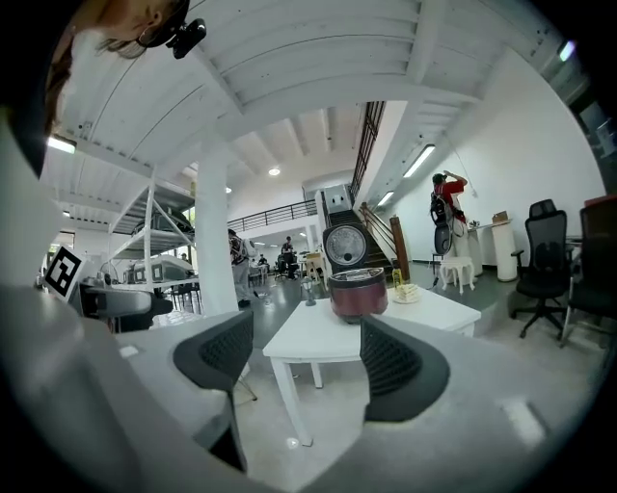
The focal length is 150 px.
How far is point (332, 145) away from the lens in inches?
231.45

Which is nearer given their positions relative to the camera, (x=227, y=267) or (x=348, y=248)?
(x=348, y=248)

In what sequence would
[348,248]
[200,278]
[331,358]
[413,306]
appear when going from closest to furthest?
[331,358], [413,306], [348,248], [200,278]

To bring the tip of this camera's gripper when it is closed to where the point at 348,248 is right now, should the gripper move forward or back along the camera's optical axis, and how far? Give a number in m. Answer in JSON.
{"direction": "forward", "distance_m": 0.751}

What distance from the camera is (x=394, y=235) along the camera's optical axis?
8.738ft

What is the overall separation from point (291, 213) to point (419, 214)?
5.154 metres

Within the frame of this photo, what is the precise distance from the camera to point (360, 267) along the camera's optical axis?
0.834m

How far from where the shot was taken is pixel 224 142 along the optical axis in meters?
1.447

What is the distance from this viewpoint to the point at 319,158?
6461 millimetres

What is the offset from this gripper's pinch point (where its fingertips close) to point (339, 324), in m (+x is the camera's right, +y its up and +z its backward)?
(0.154, -0.307, -0.466)

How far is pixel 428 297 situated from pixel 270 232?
262.71 inches

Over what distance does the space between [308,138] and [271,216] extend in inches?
153.81

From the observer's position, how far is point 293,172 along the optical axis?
6.704 meters

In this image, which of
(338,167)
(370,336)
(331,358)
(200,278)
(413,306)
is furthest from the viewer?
(338,167)

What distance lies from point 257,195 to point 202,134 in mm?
5890

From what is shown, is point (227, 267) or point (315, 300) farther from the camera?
point (227, 267)

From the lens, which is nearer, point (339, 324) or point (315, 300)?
point (339, 324)

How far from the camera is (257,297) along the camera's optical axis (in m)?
3.442

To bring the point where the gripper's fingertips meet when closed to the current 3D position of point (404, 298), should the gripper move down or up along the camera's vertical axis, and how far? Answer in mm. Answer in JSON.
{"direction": "down", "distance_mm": 238}

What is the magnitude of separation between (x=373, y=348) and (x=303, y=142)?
23.025 feet

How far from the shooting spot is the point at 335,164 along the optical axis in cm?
636.6

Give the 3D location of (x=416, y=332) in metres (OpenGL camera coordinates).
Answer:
(0.051, -0.042, -0.051)

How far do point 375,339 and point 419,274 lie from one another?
3536 mm

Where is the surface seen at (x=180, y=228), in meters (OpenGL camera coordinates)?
(-1.177, 0.127, -1.122)

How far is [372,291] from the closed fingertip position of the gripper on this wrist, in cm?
47.0

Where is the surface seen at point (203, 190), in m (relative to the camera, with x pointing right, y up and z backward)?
(-1.007, 0.515, -1.226)

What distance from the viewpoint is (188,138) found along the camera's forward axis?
1.420m
